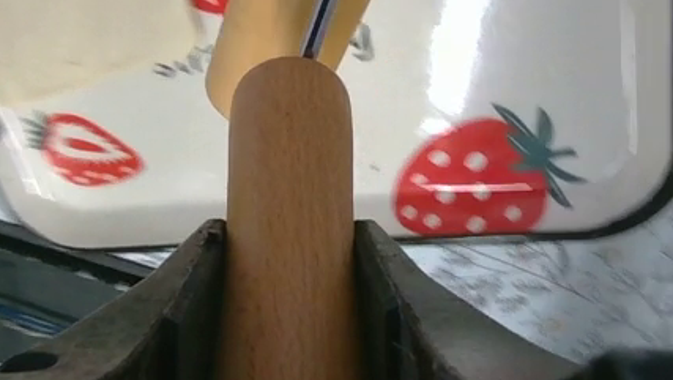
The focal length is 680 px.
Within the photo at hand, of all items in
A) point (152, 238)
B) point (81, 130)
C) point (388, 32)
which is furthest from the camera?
point (152, 238)

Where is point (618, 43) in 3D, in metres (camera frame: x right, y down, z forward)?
(0.113, -0.059, 0.278)

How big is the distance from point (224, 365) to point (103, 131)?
0.276 metres

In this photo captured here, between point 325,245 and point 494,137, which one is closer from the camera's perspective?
point 325,245

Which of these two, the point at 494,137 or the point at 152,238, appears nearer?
the point at 494,137

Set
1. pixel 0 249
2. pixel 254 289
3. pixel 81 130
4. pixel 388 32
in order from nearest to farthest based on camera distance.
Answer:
pixel 254 289 < pixel 388 32 < pixel 81 130 < pixel 0 249

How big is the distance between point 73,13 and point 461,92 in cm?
19.0

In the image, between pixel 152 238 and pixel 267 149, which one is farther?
pixel 152 238

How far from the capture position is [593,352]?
1.222ft

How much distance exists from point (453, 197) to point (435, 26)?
0.088 metres

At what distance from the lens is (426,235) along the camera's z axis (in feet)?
1.134

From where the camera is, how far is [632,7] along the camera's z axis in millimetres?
269

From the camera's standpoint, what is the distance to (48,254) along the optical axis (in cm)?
43.1

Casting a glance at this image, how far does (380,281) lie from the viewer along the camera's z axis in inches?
4.22

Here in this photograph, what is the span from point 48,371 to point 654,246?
315 millimetres

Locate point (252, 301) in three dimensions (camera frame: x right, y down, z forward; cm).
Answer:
(-1.5, 1.9, 11.8)

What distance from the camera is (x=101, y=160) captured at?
372 millimetres

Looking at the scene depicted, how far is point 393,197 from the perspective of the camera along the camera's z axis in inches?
13.51

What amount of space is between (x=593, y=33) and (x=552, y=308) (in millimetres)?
149

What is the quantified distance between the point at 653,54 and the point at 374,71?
0.114m

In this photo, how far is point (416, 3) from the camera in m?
0.286

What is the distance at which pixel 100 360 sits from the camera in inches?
2.85

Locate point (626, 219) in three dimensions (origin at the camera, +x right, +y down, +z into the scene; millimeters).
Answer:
(132, 13, 322)
